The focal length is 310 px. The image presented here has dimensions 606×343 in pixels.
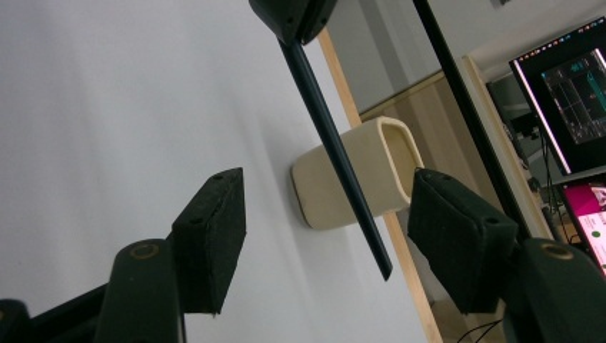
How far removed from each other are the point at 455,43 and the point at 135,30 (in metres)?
1.319

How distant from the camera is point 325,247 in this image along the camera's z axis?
32.2 cm

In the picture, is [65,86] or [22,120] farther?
[65,86]

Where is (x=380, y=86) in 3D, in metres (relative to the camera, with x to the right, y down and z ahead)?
(0.373, -0.403, 1.472)

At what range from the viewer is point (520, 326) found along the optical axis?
0.199ft

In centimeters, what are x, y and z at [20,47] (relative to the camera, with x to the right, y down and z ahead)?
(-16.2, -7.1, 17.8)

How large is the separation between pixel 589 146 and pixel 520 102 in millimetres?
509

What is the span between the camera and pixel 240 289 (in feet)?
0.754

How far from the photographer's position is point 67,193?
0.170 m

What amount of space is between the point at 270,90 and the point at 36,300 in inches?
10.69

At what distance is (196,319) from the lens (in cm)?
19.8

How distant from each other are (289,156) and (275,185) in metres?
0.046

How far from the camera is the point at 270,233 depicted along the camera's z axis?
273mm

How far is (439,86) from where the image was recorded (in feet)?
4.367

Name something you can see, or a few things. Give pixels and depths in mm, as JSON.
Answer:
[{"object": "handle", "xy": [342, 167], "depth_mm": 126}]

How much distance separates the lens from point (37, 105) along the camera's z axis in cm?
17.4

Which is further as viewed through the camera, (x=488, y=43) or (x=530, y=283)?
(x=488, y=43)
